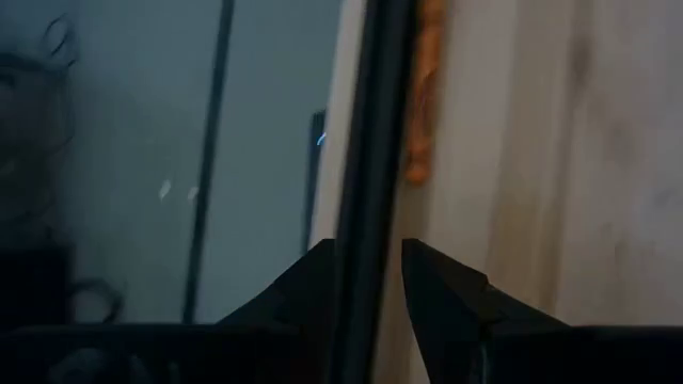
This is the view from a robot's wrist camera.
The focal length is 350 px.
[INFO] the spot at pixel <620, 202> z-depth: 12.1 centimeters.
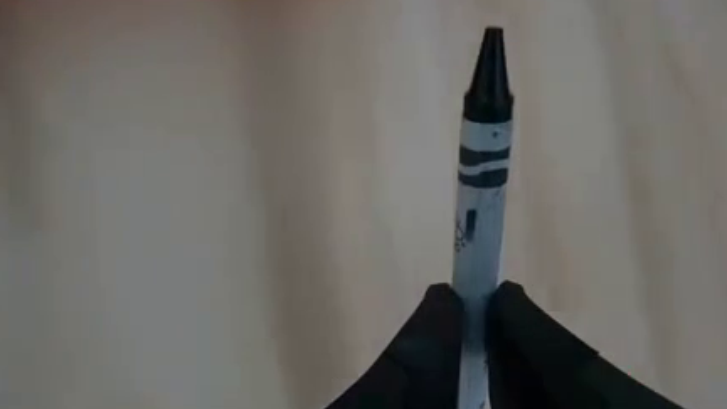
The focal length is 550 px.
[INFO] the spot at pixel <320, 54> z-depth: 22.5 centimeters.
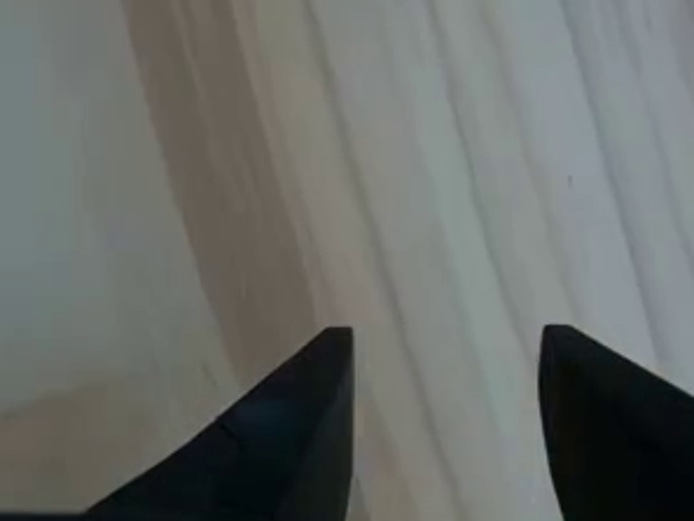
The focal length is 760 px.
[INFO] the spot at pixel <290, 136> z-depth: 19.8 centimeters.
